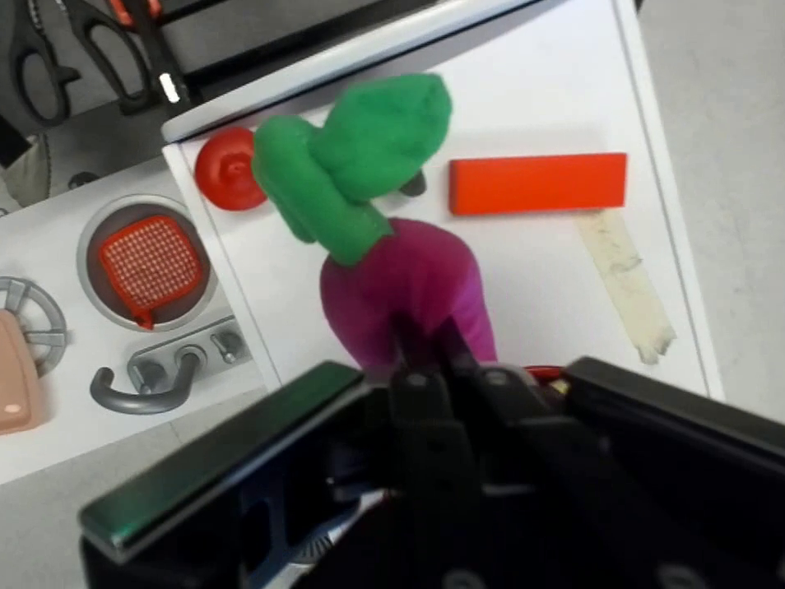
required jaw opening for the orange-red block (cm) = 3
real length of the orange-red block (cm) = 10
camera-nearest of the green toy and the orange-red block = green toy
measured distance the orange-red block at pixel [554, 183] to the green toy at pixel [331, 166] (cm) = 21
